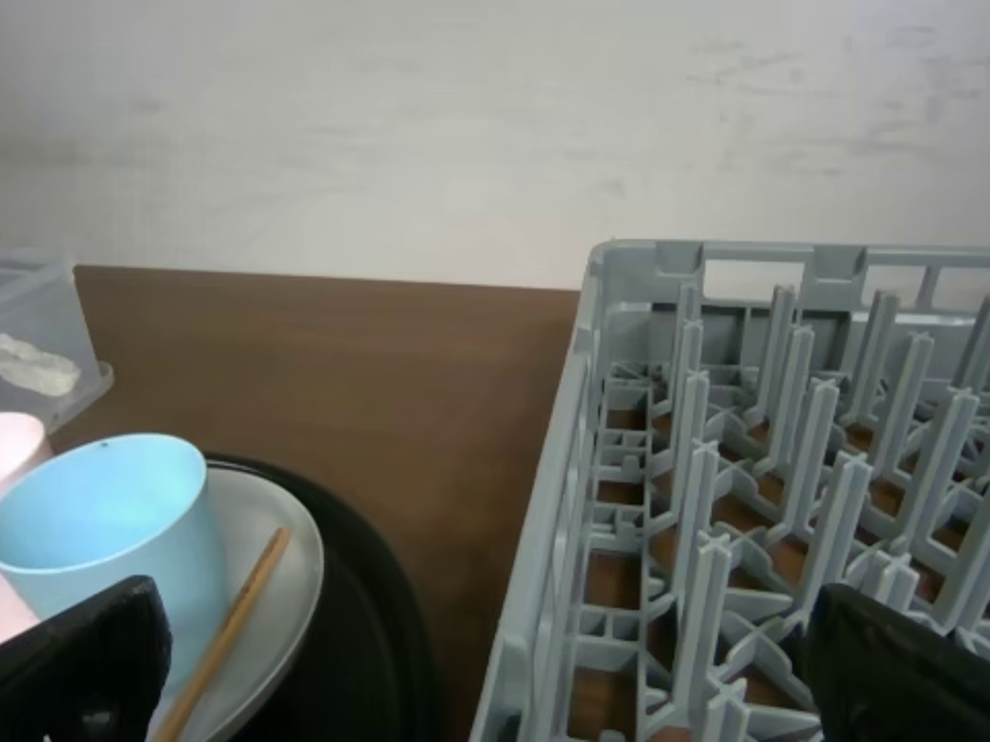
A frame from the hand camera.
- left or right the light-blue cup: left
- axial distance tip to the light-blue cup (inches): 6
